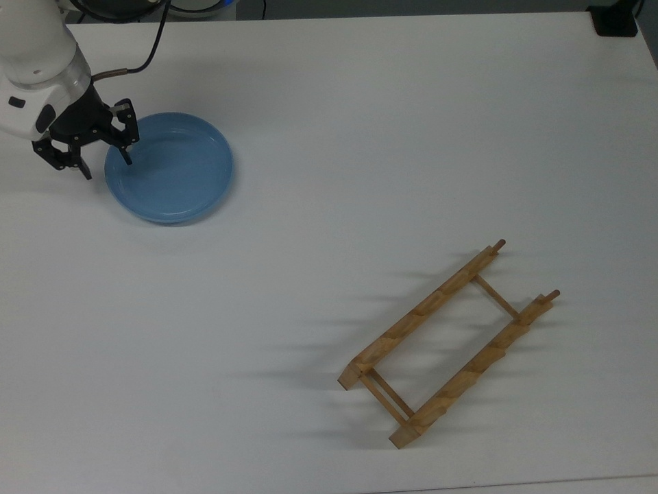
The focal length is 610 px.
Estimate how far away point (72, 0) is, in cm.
65.3
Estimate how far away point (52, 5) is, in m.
0.628
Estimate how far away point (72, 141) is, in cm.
79.9
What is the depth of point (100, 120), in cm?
79.6
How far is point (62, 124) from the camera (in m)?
0.748
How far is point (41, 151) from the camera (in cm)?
80.6
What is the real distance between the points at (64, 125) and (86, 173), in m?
0.138
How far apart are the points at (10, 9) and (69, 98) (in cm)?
13.0
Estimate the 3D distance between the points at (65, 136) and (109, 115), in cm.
6.5
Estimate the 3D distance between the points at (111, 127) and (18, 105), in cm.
16.7
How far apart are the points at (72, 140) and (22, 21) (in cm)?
21.3
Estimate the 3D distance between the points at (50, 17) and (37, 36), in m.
0.024
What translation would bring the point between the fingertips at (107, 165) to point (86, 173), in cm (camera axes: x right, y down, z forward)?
-2.8, 1.4, -1.7
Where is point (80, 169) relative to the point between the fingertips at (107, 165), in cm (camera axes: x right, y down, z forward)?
-3.4, 0.9, -2.3
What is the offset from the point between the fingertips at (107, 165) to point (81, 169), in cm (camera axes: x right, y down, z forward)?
-3.0, 0.9, -3.0
